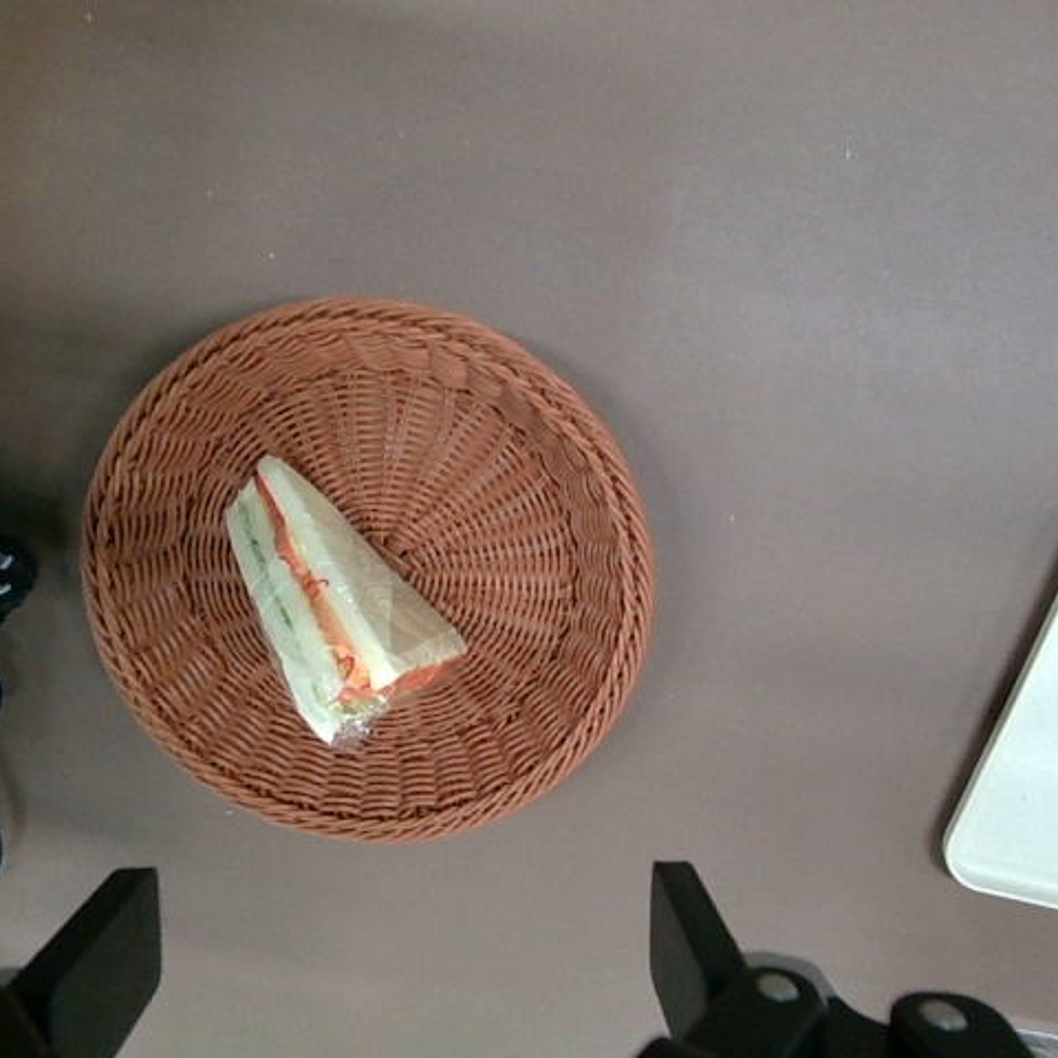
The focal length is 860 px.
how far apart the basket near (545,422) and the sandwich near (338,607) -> 5.3 inches
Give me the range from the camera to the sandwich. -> 15.4 inches
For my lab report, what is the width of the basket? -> 11.4 inches
